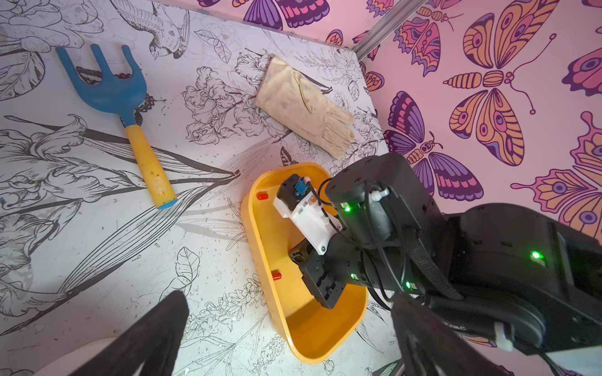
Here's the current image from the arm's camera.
camera-to-beige glove distance	0.439m.
left/right shift for the blue fork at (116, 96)	Left by 0.212m.
L/R offset from the fingertips to the yellow handle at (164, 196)	Left by 0.154m.
the blue fork approach depth from fingertips	0.212m.
planar end effector move to the beige glove	Right by 0.002m / up by 0.037m.
